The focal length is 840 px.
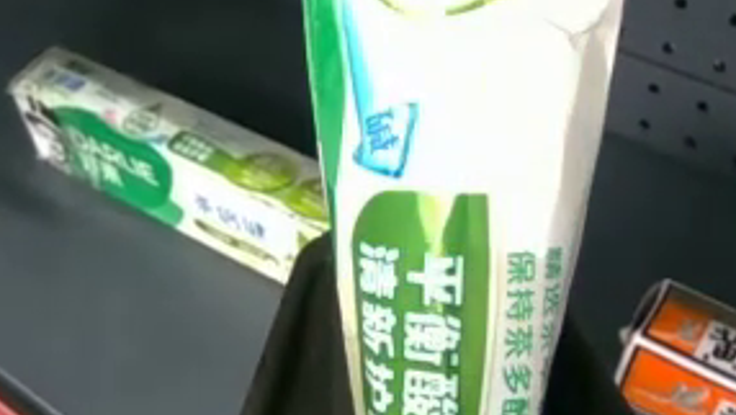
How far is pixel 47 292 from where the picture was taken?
1.407ft

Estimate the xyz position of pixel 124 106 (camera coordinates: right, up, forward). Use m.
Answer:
(-0.121, 0.049, 0.424)

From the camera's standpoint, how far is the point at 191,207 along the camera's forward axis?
0.42 m

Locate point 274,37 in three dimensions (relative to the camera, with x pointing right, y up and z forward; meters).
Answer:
(-0.058, 0.104, 0.532)

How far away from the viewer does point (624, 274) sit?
41.1cm

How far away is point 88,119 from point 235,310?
12.1 cm

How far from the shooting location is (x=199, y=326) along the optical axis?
15.93 inches

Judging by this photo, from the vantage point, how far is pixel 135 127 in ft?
1.36

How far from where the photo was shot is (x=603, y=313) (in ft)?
1.31

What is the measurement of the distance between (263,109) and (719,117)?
24.5cm

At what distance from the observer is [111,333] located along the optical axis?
40.9cm

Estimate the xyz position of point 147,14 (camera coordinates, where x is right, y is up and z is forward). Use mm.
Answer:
(-143, 124, 557)

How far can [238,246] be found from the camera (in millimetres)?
412

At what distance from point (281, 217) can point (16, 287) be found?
0.526ft

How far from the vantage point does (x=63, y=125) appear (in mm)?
438
